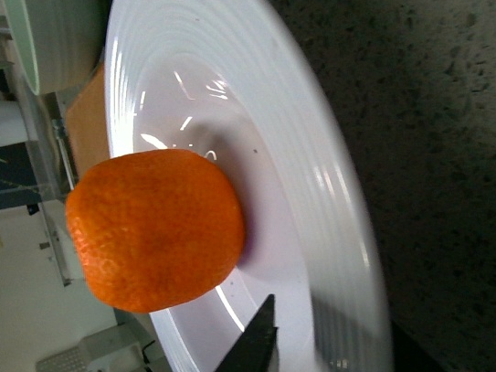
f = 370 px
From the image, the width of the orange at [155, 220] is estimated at 6 centimeters.
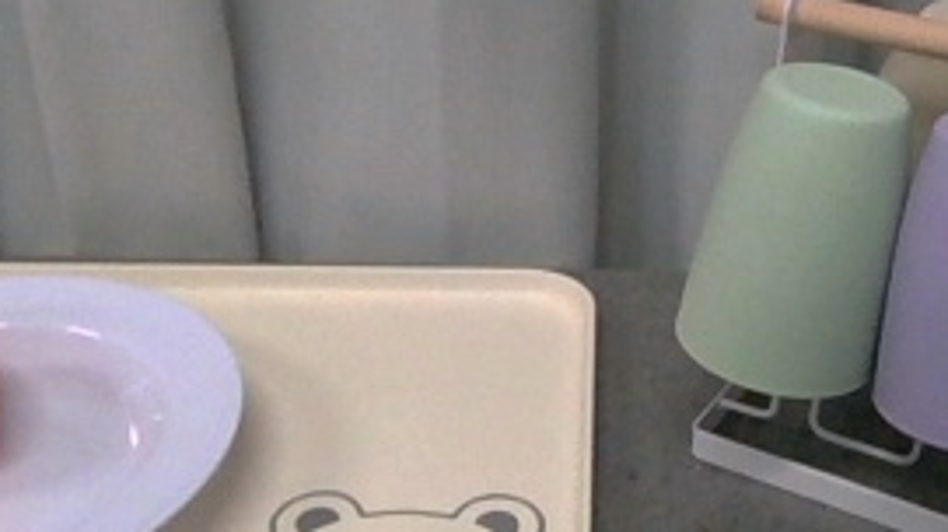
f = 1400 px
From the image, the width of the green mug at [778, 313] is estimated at 7 centimeters.
